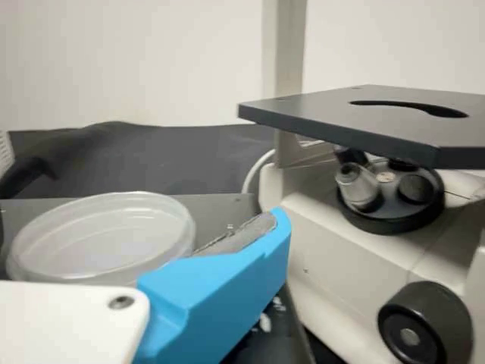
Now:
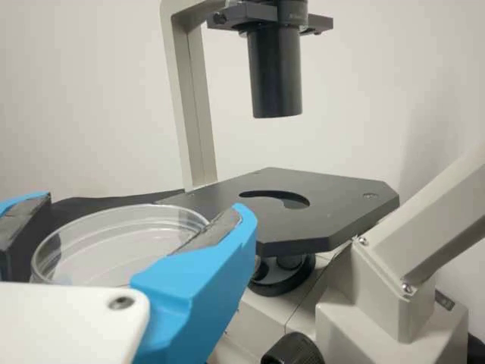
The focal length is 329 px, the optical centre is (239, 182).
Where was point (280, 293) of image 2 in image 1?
[398, 231]
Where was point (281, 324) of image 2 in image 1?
[404, 270]
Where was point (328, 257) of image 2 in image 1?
[466, 196]
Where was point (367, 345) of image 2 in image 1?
out of view
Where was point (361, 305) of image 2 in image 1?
out of view
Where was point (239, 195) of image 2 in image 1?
[350, 103]
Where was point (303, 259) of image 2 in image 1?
[435, 193]
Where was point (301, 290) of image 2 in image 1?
[429, 231]
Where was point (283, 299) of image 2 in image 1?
[403, 240]
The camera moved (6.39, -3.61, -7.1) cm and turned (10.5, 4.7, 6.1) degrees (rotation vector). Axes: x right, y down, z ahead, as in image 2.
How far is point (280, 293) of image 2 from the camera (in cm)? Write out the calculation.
Same point in image 1: (398, 231)
Lens distortion: small
Corrected for the turn = (398, 231) rotated by (-10.5, -4.7, -6.1) degrees = (379, 276)
Disparity in x = 379 − 280 = 99 px
Pixels from centre = 379 − 239 = 140 px
Depth = (focal length × move right − pixels from centre × move ahead) ÷ disparity = (329 × 6.39 − 140 × (-7.1)) ÷ 99 = (2102.31 − (-994)) ÷ 99 = 3096.31 ÷ 99 = 31.3 cm
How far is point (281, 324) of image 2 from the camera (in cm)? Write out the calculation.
Same point in image 1: (404, 270)
Lens distortion: small
Corrected for the turn = (404, 270) rotated by (-10.5, -4.7, -6.1) degrees = (392, 316)
Disparity in x = 392 − 281 = 111 px
Pixels from centre = 392 − 239 = 153 px
Depth = (focal length × move right − pixels from centre × move ahead) ÷ disparity = (329 × 6.39 − 153 × (-7.1)) ÷ 111 = (2102.31 − (-1086.3)) ÷ 111 = 3188.61 ÷ 111 = 28.7 cm
